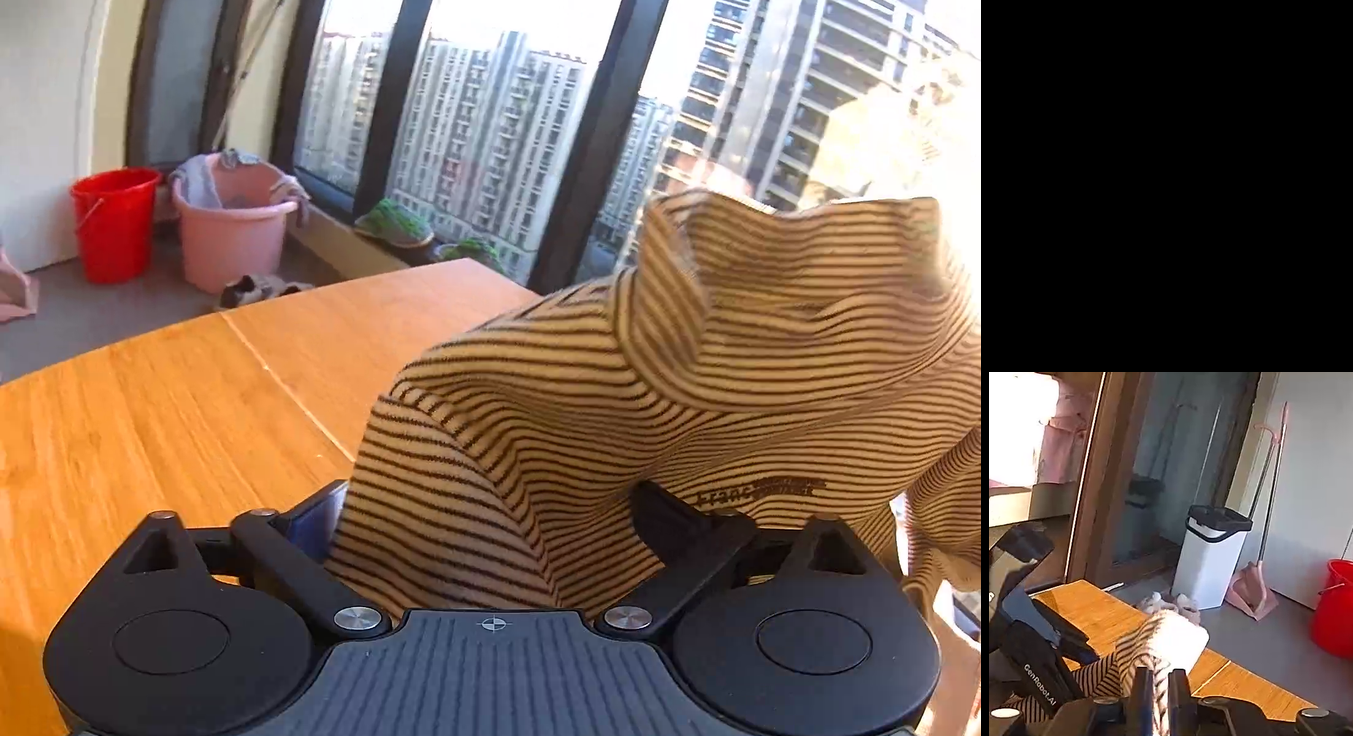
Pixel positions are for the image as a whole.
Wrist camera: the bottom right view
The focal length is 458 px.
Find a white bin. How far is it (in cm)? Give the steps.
Location: (1213, 555)
Opposite edges: (1181, 547), (1235, 567)
Span in the image = sqrt((1235 - 1181)^2 + (567 - 547)^2) = 58 px
True span ≈ 23.6 cm
Distance from the camera = focal length * true span / span in the image = 458 * 23.6 / 58 = 186.4 cm
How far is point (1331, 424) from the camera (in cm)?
186.5
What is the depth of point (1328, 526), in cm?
197.8
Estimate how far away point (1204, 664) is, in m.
0.562
